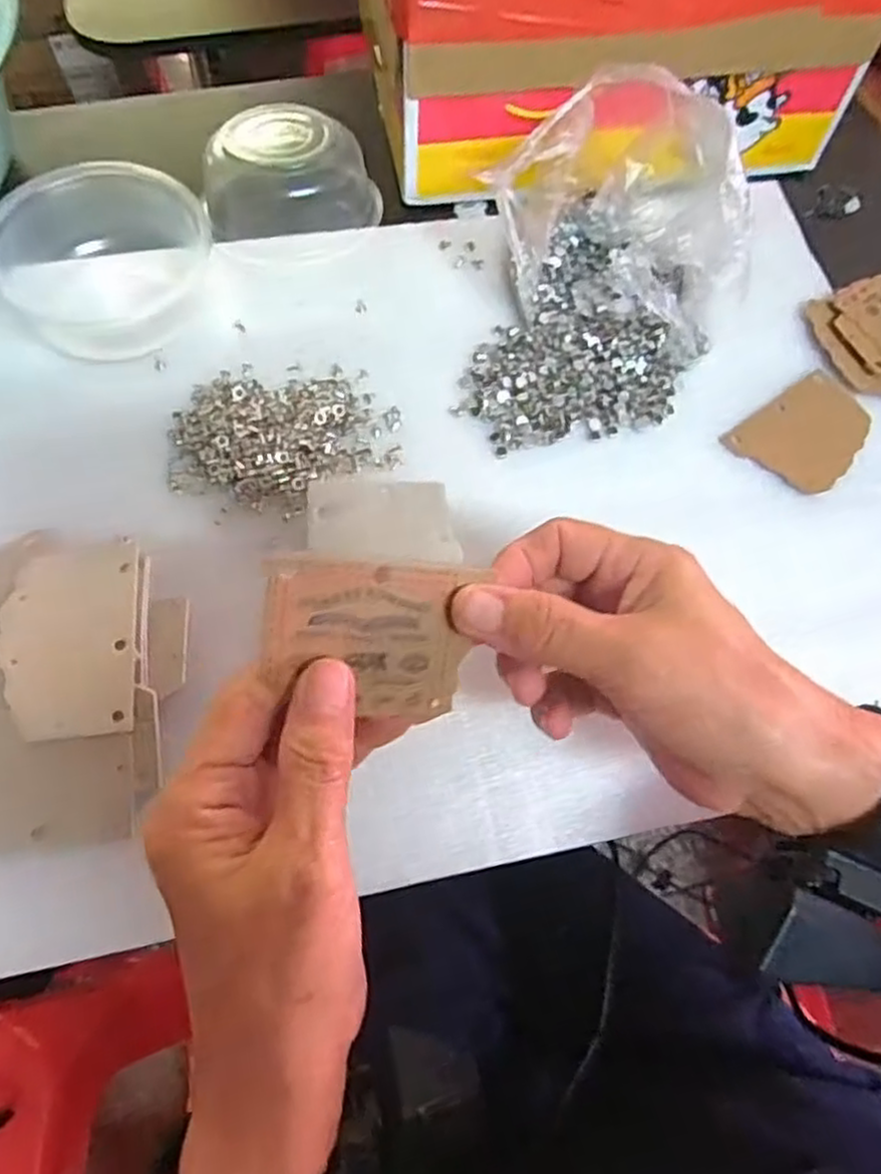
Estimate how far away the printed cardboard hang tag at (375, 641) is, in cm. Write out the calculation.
Edge pixels: (261, 642), (468, 642)
Real size ≈ 7.0 cm
Size in the image = 468 − 261 = 207 px
Focal length ≈ 740 px
Depth = focal length × real size ÷ size in the image = 740 × 7.0 ÷ 207 = 25.0 cm
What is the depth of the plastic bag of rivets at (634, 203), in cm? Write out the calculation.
Edge pixels: (683, 83), (683, 357)
Real size ≈ 14.6 cm
Size in the image = 357 − 83 = 274 px
Depth = focal length × real size ÷ size in the image = 740 × 14.6 ÷ 274 = 39.4 cm
